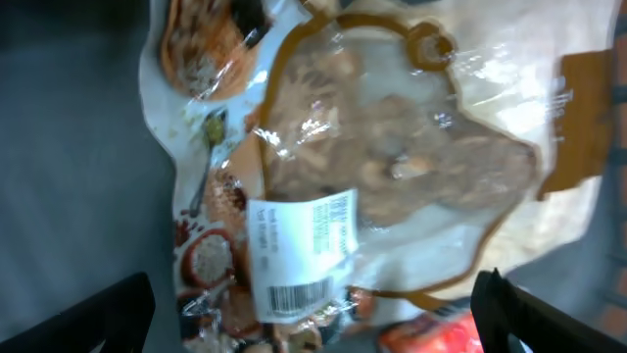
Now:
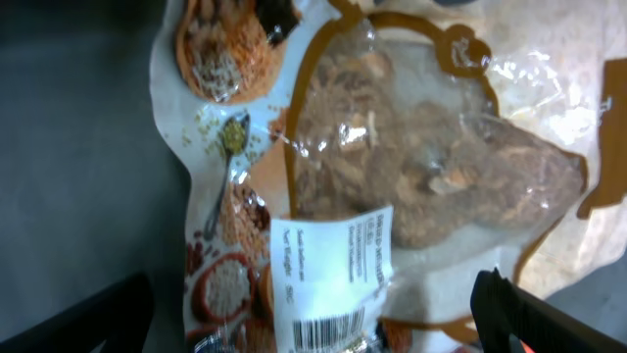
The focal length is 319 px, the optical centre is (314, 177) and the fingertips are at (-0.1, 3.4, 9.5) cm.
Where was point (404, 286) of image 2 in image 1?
[371, 259]
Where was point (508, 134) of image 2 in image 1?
[467, 125]
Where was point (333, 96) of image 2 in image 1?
[300, 93]
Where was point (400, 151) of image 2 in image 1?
[362, 141]
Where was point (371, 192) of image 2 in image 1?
[334, 177]
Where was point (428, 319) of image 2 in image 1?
[394, 288]
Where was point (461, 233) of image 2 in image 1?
[423, 213]
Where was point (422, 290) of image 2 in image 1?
[388, 263]
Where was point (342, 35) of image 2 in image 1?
[309, 38]
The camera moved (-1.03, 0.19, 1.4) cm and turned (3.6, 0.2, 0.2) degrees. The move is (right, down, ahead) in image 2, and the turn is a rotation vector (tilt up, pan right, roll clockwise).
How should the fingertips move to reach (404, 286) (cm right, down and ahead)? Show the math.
Same point in image 1: (371, 259)
Lens distortion: small
Without the rotation = (371, 259) rotated by (-3.6, -0.2, -0.2) degrees = (371, 280)
Disparity in x = 371 − 404 = -33 px
Pixels from centre = 371 − 314 = 57 px
Depth = (focal length × move right − pixels from centre × move ahead) ÷ disparity = (319 × (-1.03) − 57 × 1.4) ÷ (-33) = (-328.57 − 79.8) ÷ (-33) = -408.37 ÷ (-33) = 12.4 cm
Right of the camera = (x − centre x) × depth ÷ focal length = (404 − 314) × 12.4 ÷ 319 = 3.5 cm
Down from the camera = (y − centre y) × depth ÷ focal length = (286 − 177) × 12.4 ÷ 319 = 4.2 cm
Offset = (right, down, depth) − fingertips = (3.5, 4.2, 12.4) − (-0.1, 3.4, 9.5) = (3.6, 0.8, 2.9) cm
Between the fingers? no
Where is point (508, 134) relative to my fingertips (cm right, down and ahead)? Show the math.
Same point in image 1: (467, 125)
Lens distortion: small
Without the rotation = (467, 125) rotated by (-3.6, -0.2, -0.2) degrees = (464, 145)
Disparity in x = 464 − 508 = -44 px
Pixels from centre = 464 − 314 = 150 px
Depth = (focal length × move right − pixels from centre × move ahead) ÷ disparity = (319 × (-1.03) − 150 × 1.4) ÷ (-44) = (-328.57 − 210) ÷ (-44) = -538.57 ÷ (-44) = 12.2 cm
Right of the camera = (x − centre x) × depth ÷ focal length = (508 − 314) × 12.2 ÷ 319 = 7.4 cm
Down from the camera = (y − centre y) × depth ÷ focal length = (134 − 177) × 12.2 ÷ 319 = -1.6 cm
Offset = (right, down, depth) − fingertips = (7.4, -1.6, 12.2) − (-0.1, 3.4, 9.5) = (7.5, -5.0, 2.7) cm
Between the fingers? no
